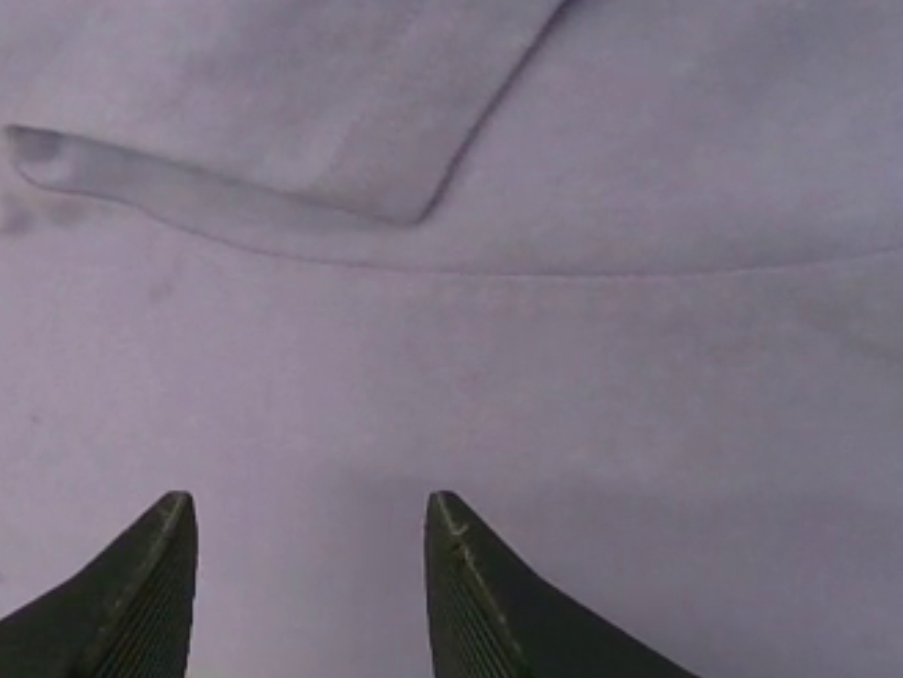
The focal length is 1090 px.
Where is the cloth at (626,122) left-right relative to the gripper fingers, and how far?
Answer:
2.1 inches right
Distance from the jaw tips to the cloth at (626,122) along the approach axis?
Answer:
Roughly 2.6 inches
